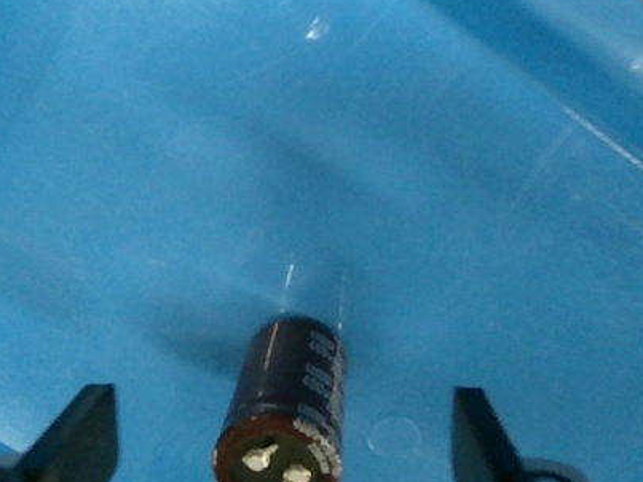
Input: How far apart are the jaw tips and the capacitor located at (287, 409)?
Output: About 0.024 m straight-line.
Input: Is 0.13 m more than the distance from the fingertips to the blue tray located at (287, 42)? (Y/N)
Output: Y
